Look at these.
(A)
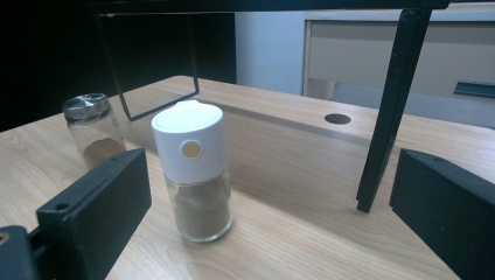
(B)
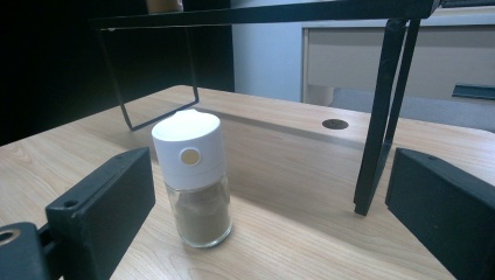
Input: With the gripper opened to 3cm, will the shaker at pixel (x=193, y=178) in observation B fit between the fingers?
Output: No
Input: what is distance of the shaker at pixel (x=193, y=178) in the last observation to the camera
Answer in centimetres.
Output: Approximately 28.1cm.
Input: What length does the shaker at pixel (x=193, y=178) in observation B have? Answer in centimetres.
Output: It's 17.5cm long.
